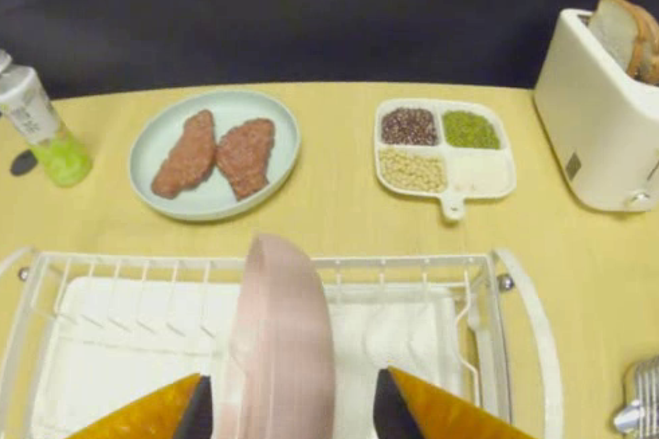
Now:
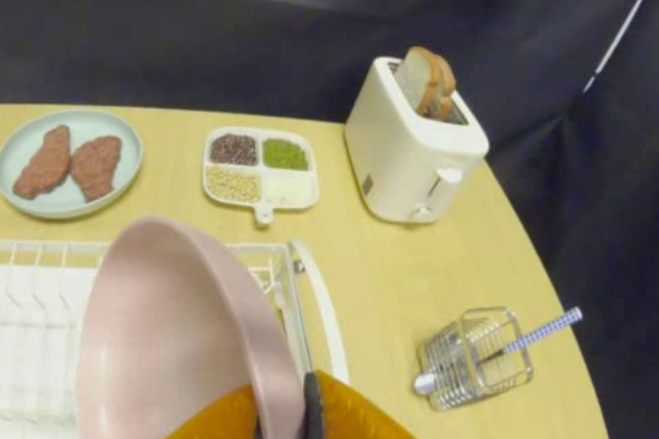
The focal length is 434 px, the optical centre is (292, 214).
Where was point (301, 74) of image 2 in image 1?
[473, 33]
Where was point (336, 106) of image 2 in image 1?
[520, 69]
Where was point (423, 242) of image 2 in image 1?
[635, 236]
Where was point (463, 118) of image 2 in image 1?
out of view
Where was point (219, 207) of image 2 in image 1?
[398, 199]
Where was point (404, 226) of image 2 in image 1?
[616, 216]
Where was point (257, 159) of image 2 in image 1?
[437, 136]
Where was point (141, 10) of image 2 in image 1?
out of view
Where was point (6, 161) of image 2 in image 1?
[141, 156]
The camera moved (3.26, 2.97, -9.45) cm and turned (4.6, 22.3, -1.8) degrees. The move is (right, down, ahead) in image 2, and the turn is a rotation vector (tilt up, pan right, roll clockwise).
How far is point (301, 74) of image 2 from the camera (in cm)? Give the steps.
Match in image 1: (473, 33)
Lens distortion: too large to triangulate
Depth ≈ 74.0 cm
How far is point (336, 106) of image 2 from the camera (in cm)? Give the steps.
Match in image 1: (520, 69)
Lens distortion: too large to triangulate
Depth ≈ 81.3 cm
